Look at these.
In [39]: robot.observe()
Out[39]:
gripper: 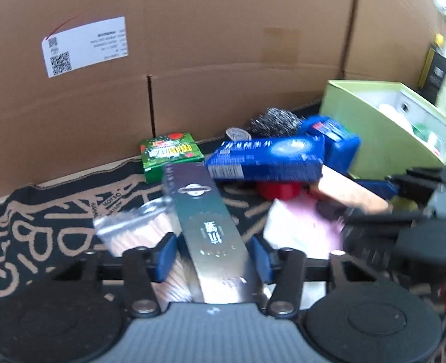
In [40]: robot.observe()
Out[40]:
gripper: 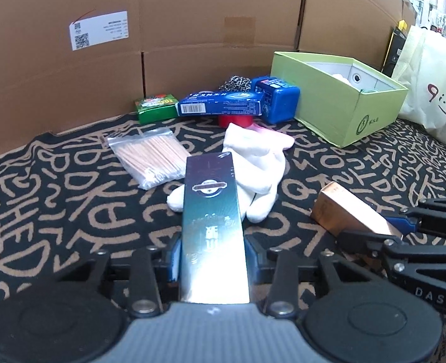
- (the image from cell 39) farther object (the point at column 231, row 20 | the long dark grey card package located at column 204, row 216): The point at column 231, row 20.
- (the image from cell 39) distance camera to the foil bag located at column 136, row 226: 17.3 cm.
